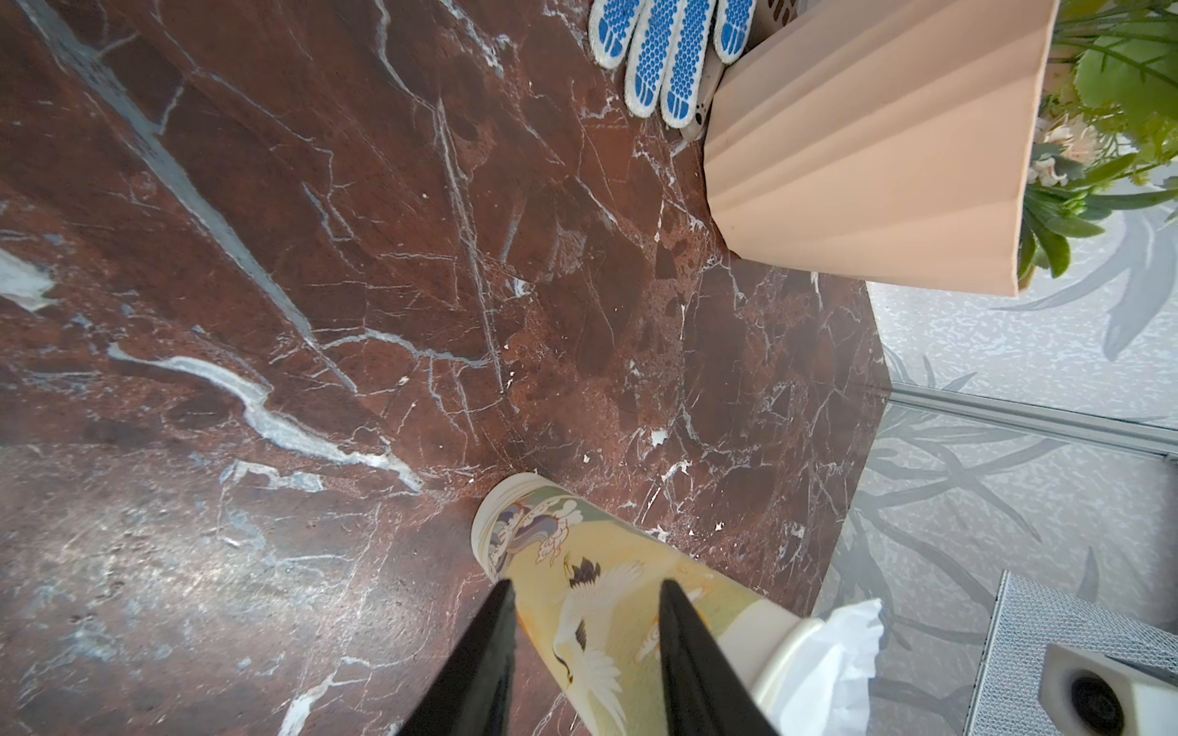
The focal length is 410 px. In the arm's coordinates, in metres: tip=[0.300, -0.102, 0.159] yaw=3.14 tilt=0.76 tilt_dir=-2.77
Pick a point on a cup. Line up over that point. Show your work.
Cup: pixel (586, 571)
Going straight down, the gripper lands at: (387, 427)
Error right in the image ≈ 0.046 m
Error up in the image ≈ -0.046 m
Image right, in the arm's axes = (cos(yaw), sin(yaw)) = (cos(3.14), sin(3.14)) = (-1.000, 0.002)
Image up, in the arm's axes = (-sin(yaw), cos(yaw)) = (-0.002, -1.000)
Move = error right × image right + error up × image up = 0.046 × (-1.000, 0.002) + (-0.046) × (-0.002, -1.000) = (-0.046, 0.046) m
Goal = tip + move = (0.300, -0.102) + (-0.046, 0.046) = (0.254, -0.056) m
Length of the move = √((-0.046)² + 0.046²) = 0.065 m
Lined up before moving (within 0.02 m)? 0.065 ≥ 0.02, so no
